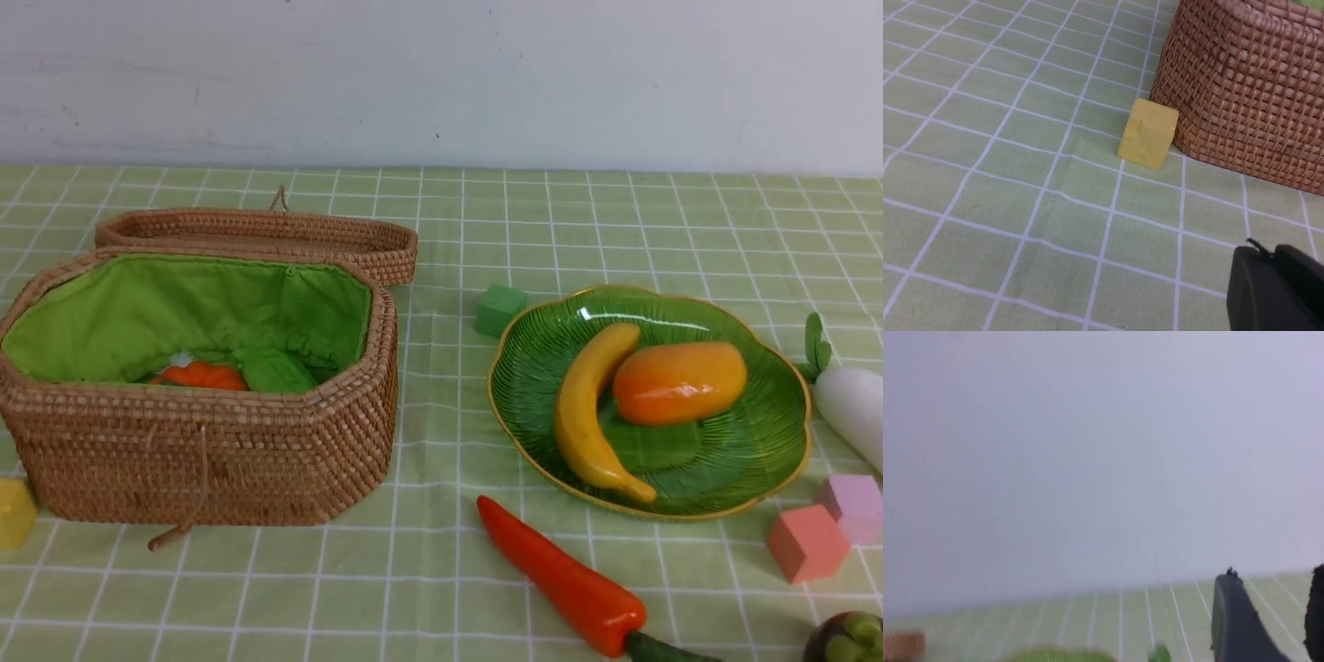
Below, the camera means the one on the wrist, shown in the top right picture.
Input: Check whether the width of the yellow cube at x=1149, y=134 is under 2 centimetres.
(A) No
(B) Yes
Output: (A) No
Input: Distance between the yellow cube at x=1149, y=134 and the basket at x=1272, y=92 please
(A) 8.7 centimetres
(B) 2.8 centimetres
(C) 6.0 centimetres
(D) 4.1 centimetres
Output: (A) 8.7 centimetres
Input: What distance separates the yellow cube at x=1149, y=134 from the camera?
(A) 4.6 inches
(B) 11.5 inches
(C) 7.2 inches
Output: (B) 11.5 inches
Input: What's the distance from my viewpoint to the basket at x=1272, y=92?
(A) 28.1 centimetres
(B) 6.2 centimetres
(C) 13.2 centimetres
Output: (A) 28.1 centimetres
